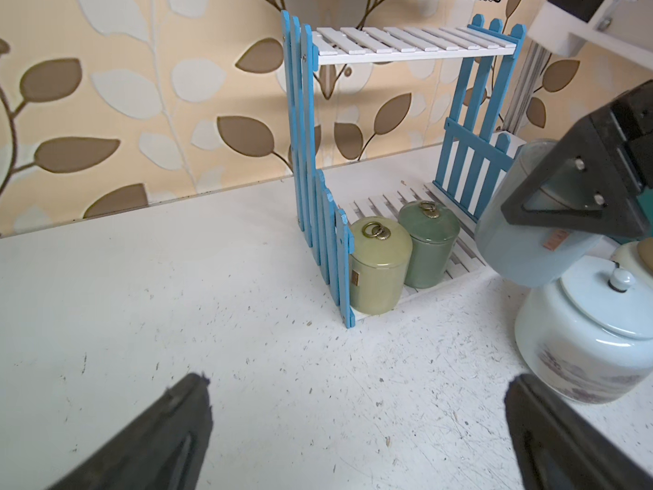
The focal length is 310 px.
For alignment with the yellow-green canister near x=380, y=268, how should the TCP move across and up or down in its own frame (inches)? 0.8 inches right, 4.5 inches down
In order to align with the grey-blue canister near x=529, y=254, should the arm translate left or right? Right
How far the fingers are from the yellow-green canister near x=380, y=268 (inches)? 9.5 inches
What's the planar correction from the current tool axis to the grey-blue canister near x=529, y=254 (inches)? 5.2 inches right, 1.9 inches down
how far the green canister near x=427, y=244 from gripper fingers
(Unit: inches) 11.5 inches
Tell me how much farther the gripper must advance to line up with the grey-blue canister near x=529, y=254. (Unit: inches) 5.5 inches
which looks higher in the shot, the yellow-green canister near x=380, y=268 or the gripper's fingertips The yellow-green canister near x=380, y=268
